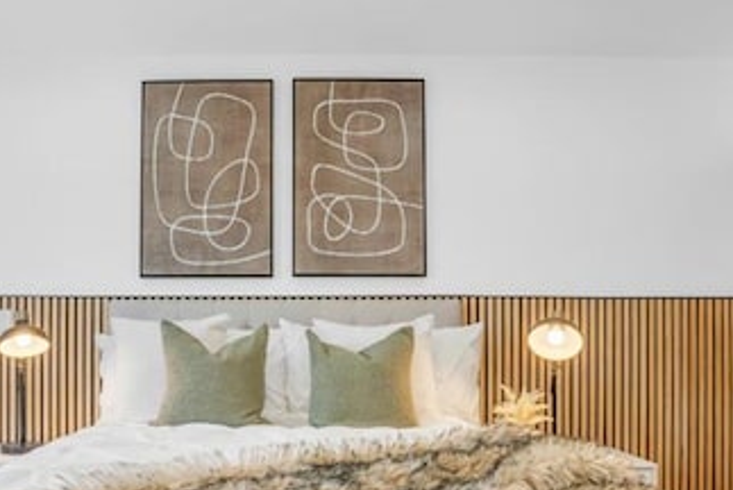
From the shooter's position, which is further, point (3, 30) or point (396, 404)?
point (3, 30)

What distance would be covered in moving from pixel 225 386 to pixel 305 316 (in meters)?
0.75

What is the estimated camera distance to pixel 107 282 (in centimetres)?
331

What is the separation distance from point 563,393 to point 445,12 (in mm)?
1866

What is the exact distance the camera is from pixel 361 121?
11.6ft

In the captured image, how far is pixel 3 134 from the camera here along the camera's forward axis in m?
3.34

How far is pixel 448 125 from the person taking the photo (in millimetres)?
3609

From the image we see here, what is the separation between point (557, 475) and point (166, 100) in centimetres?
266

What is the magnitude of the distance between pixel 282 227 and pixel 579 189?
58.1 inches

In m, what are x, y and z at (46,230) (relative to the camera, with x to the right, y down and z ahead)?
(-1.58, -0.07, 3.31)

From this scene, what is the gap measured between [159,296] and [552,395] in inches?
76.5

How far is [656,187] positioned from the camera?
3684 mm

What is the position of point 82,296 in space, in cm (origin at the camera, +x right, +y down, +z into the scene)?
(-140, 25, 327)

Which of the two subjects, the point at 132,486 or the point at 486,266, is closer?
the point at 132,486

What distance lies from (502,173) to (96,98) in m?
2.04

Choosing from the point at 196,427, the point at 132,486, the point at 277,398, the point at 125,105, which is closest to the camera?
the point at 132,486

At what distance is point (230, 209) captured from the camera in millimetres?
3400

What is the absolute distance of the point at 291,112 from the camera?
3511 mm

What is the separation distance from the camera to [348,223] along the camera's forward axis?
346 centimetres

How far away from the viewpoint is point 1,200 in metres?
3.30

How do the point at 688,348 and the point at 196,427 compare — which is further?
the point at 688,348

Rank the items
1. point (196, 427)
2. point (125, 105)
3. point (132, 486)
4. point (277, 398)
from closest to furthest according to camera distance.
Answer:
point (132, 486) → point (196, 427) → point (277, 398) → point (125, 105)

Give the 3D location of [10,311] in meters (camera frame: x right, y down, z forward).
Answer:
(-1.65, 0.31, 3.03)
